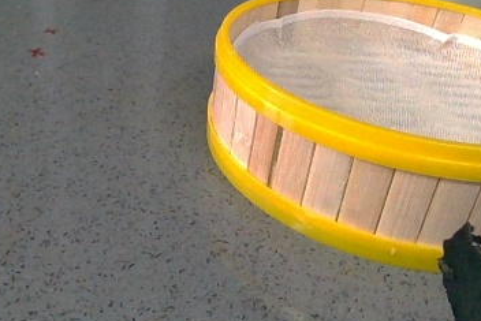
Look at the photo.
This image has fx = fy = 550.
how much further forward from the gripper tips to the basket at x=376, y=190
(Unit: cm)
Depth-wise, along the approach, the basket at x=376, y=190 lies in front of the fingers by 11.7cm.
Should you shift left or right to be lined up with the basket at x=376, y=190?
The lateral correction needed for the basket at x=376, y=190 is to the right.
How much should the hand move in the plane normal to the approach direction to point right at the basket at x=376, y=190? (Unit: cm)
The alignment correction needed for the basket at x=376, y=190 in the gripper's frame is 8.5cm right and 6.8cm down.
